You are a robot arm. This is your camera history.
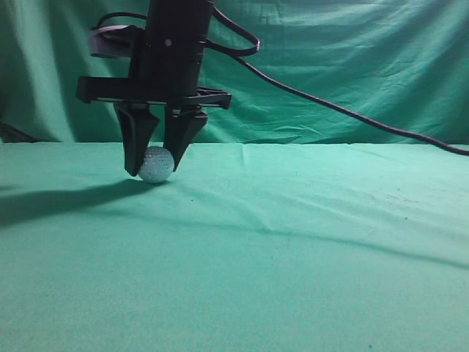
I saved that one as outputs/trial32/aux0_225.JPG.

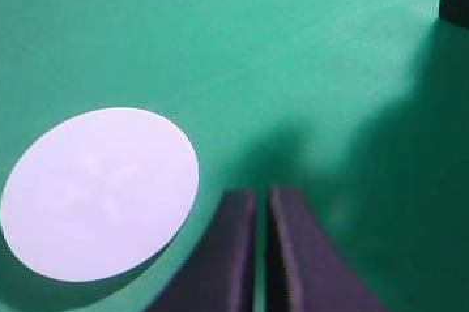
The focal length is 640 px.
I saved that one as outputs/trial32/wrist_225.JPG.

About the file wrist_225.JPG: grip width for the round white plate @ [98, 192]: 11.8 centimetres
